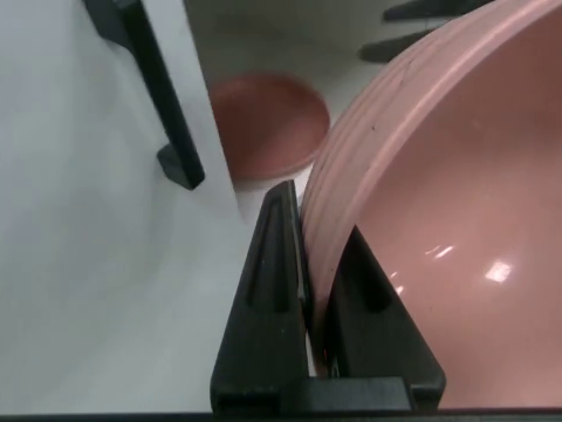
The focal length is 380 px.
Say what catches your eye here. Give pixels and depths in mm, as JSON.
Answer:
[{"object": "black handle", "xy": [153, 87], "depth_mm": 170}, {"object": "pink bowl", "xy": [486, 211], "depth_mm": 156}, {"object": "red plate", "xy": [269, 117], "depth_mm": 480}]

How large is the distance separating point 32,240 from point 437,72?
17.5 centimetres

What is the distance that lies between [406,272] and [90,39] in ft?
0.514

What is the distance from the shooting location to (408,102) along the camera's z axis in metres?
0.075

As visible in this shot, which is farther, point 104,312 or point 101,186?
point 104,312

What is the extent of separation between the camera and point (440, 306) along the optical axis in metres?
0.156

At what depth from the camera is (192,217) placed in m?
0.264

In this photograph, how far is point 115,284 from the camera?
0.228 m

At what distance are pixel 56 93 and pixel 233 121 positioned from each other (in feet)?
1.126

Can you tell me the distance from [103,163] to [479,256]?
6.86 inches

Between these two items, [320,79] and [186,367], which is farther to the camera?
[320,79]

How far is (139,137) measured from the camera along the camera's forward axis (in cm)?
19.2

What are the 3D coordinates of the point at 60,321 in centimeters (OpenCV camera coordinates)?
(-12.2, 6.1, 20.4)

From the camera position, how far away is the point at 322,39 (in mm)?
614

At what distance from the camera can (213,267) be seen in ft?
1.064

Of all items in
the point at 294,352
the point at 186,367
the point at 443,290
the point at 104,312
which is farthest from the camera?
the point at 186,367

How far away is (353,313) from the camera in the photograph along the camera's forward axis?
0.255ft

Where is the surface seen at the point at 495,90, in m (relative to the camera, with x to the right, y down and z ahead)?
(0.071, -0.040, 0.126)
